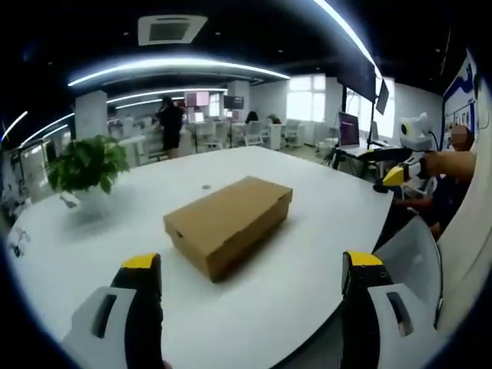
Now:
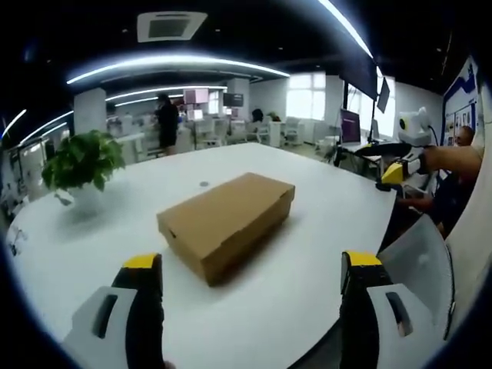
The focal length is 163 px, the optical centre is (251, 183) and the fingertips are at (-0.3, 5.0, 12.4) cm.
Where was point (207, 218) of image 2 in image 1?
[211, 219]
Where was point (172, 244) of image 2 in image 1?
[177, 243]
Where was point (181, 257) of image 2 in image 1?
[186, 256]
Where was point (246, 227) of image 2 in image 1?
[246, 227]
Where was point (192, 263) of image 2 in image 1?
[197, 261]
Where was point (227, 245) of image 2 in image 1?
[229, 245]
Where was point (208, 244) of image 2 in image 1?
[212, 243]
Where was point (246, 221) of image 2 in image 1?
[246, 222]
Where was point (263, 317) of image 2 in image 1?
[263, 311]
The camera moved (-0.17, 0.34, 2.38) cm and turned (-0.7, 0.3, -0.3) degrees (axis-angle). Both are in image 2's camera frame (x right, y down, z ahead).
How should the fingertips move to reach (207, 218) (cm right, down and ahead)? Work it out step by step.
In image 1: (211, 219)
Lens distortion: small
Without the rotation = (211, 219) rotated by (0.7, -0.3, 0.3) degrees = (210, 217)
Parallax in x = 210 - 207 = 3 px, too small to triangulate
Estimated depth ≈ 28.3 cm
Right of the camera ≈ -8.0 cm
Down from the camera ≈ 6.5 cm
Offset = (right, down, depth) - fingertips = (-8.0, 6.5, 28.3) - (-0.3, 5.0, 12.4) = (-7.7, 1.5, 15.9) cm
Between the fingers? no
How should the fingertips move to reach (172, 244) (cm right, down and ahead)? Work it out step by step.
In image 1: (177, 243)
Lens distortion: too large to triangulate
Estimated depth ≈ 27.3 cm
Right of the camera ≈ -15.4 cm
Down from the camera ≈ 11.8 cm
Offset = (right, down, depth) - fingertips = (-15.4, 11.8, 27.3) - (-0.3, 5.0, 12.4) = (-15.1, 6.8, 14.9) cm
Between the fingers? no
